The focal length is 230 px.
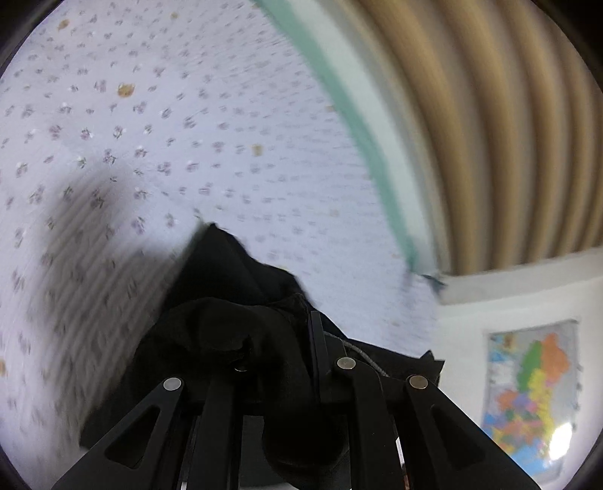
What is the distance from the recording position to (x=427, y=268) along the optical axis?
3.297 ft

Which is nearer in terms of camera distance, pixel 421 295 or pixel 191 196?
pixel 191 196

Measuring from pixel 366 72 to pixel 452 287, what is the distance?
96.8 centimetres

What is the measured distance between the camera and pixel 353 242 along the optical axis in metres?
0.520

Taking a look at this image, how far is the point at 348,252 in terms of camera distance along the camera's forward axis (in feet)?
1.646

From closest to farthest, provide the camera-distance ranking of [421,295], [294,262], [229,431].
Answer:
[229,431] < [294,262] < [421,295]

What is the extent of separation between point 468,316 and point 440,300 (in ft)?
0.611

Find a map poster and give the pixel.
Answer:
(531, 392)

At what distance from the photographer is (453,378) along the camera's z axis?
807 millimetres

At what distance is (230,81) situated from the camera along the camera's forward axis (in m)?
0.255

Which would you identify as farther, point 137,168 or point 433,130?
point 433,130

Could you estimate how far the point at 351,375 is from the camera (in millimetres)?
70

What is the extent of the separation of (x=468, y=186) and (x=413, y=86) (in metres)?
0.381

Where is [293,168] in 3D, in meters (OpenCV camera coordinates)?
(-0.008, -0.146, 0.366)

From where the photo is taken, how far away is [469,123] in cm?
44.2

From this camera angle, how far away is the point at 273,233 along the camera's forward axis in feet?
1.069

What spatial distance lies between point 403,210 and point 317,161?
0.538m

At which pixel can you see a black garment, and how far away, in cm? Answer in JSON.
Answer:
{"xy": [234, 286], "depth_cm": 22.5}

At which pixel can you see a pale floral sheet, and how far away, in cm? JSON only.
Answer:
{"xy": [188, 131], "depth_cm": 21.6}

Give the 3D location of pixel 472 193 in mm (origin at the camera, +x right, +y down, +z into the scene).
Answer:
(600, -217, 612)
